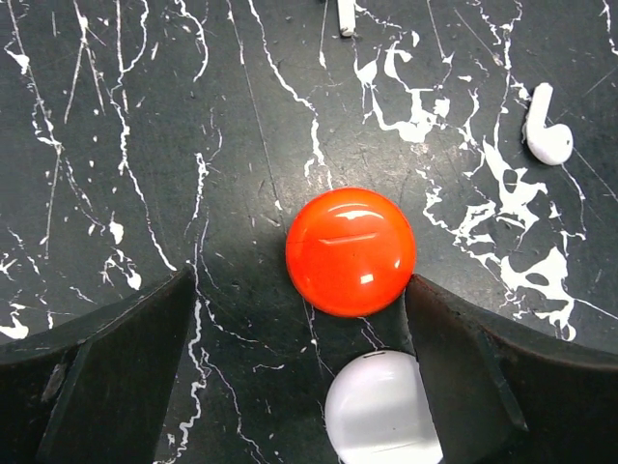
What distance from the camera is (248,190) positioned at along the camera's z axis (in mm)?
158

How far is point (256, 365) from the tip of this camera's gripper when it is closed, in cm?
4.2

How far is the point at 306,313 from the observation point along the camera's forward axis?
15.9 centimetres

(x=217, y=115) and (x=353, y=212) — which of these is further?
(x=217, y=115)

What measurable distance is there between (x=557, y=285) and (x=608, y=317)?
2.5 centimetres

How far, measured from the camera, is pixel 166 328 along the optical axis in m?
0.122

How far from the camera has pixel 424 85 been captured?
0.156 m

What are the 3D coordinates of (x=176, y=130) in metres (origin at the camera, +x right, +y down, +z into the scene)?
(-0.053, -0.044, 0.158)

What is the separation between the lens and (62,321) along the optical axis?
6.33 inches

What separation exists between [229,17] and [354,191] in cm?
9.2

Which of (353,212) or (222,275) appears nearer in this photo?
(353,212)

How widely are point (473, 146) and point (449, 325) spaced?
0.286ft

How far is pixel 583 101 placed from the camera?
155mm

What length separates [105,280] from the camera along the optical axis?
0.526ft

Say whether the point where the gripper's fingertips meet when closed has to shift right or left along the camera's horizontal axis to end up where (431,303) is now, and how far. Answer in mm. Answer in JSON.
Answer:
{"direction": "right", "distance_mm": 42}

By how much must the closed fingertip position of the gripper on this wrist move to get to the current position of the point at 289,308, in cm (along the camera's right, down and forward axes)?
(-0.4, 1.2, 1.0)

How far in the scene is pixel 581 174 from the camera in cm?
15.6

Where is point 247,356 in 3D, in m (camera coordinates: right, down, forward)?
(-0.023, 0.051, 0.160)

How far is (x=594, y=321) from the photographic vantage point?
157 millimetres

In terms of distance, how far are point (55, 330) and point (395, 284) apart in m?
0.105

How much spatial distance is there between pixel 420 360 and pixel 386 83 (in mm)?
109

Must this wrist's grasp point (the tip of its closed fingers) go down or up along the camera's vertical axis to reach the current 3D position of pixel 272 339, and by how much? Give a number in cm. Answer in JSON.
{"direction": "down", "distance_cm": 2.5}

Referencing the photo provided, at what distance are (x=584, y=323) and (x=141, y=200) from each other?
19.3cm

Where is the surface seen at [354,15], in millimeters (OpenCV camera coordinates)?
(22, -91, 156)
